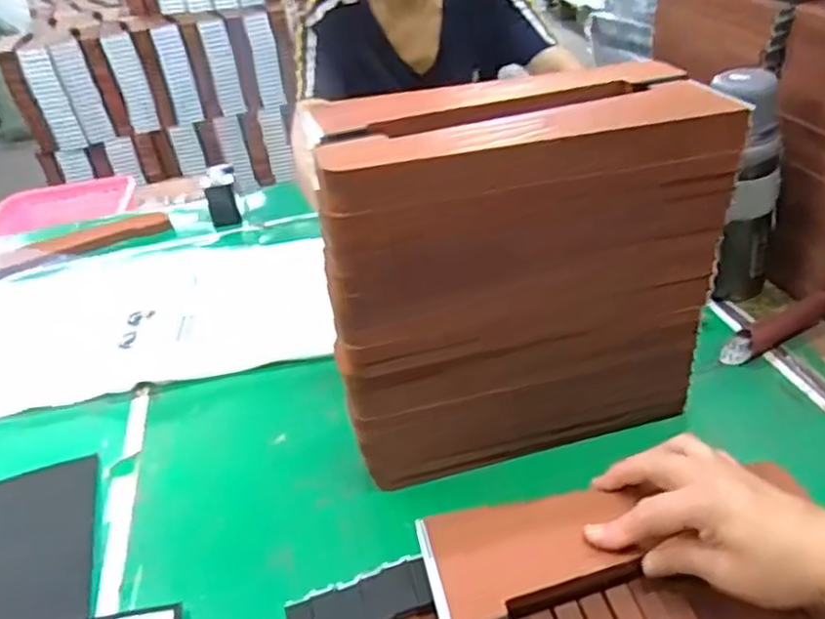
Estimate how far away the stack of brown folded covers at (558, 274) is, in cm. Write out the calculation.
Edge pixels: (311, 116), (750, 116)
Real size: about 36.5 cm
Size in pixels = 750 - 311 = 439 px
Focal length: about 670 px
Depth = focal length * real size / size in pixels = 670 * 36.5 / 439 = 55.7 cm
